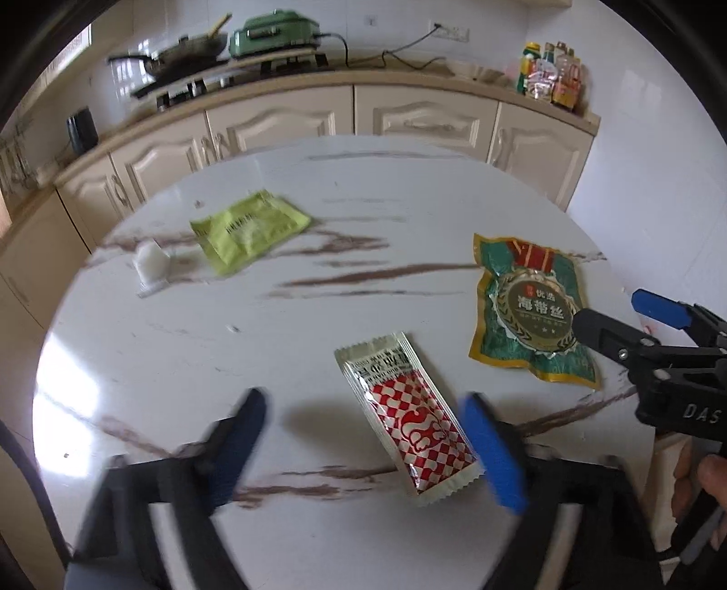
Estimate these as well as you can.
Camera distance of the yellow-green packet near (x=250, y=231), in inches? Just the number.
7.4

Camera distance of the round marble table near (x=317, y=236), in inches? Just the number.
7.3

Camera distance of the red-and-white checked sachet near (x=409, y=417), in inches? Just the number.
4.2

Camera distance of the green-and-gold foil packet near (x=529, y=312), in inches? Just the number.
5.4

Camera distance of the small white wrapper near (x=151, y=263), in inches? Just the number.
6.6

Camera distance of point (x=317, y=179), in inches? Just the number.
9.6

